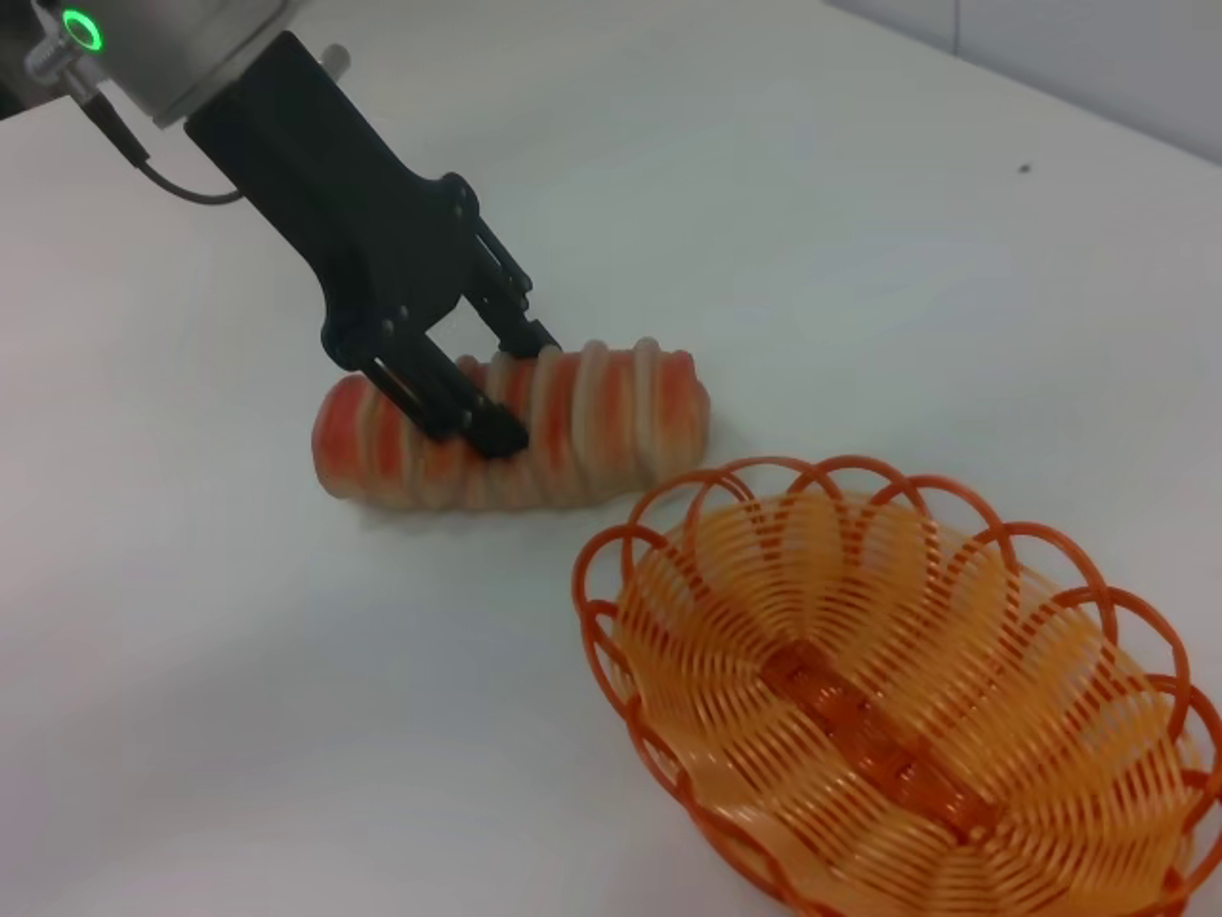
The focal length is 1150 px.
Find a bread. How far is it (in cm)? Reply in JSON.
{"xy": [602, 405], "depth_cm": 39.1}
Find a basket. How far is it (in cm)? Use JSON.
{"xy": [896, 709], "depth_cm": 31.9}
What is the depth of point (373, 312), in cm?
34.1
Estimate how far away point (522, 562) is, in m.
0.396
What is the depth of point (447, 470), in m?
0.401
